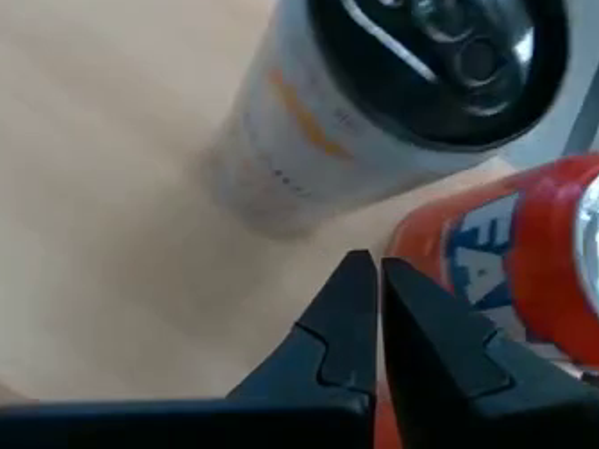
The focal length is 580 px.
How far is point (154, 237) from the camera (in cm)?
23.1
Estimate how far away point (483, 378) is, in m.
0.063
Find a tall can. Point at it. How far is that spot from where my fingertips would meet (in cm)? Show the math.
Where the fingertips would meet: at (393, 276), depth: about 10.9 cm
Tall can: at (582, 247), depth: about 14.5 cm
Forward = object depth - fingertip depth = 14.5 - 10.9 = 3.6 cm
Right of the fingertips: about 5.1 cm
Down from the fingertips: about -0.1 cm
Distance = sqrt(forward^2 + right^2 + down^2) = sqrt(3.6^2 + 5.1^2 + (-0.1)^2) = 6.2 cm
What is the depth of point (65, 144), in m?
0.227
